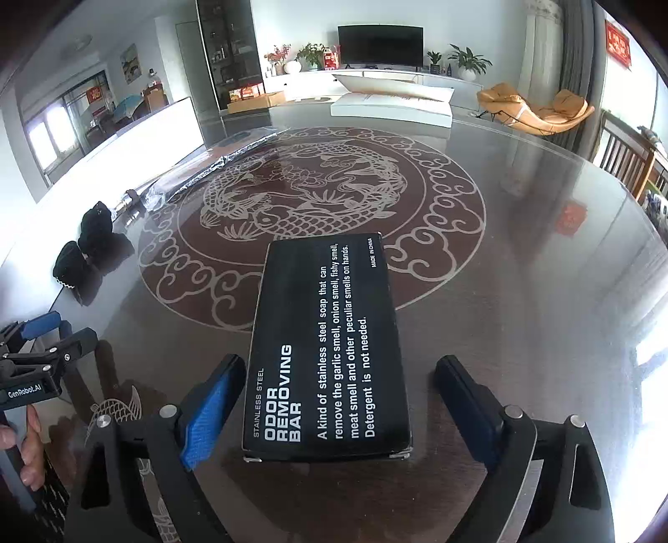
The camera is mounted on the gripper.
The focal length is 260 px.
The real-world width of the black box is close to 5.6 cm.
